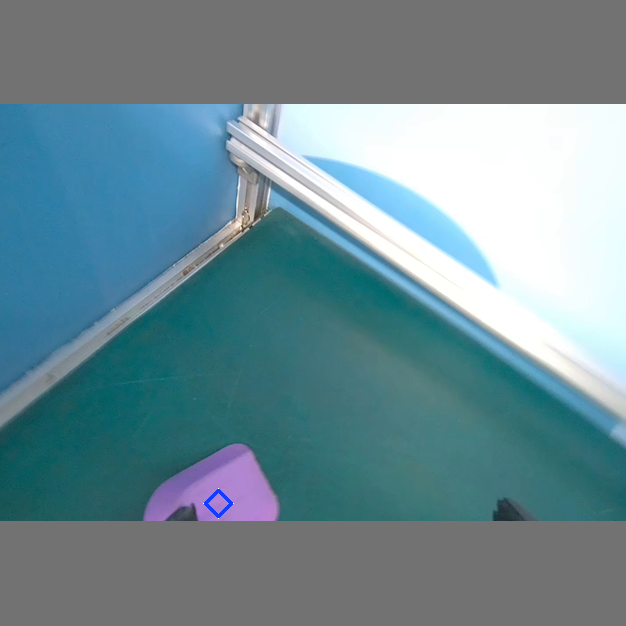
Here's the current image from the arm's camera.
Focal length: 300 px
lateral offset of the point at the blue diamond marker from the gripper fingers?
9 centimetres to the left

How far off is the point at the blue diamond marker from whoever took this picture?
23 centimetres

